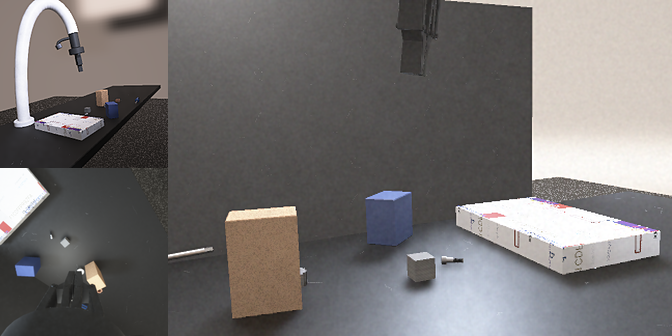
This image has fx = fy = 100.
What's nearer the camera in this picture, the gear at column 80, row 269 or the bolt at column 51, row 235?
bolt
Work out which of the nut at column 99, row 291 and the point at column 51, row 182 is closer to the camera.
point at column 51, row 182
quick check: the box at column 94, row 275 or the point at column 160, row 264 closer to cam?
box at column 94, row 275
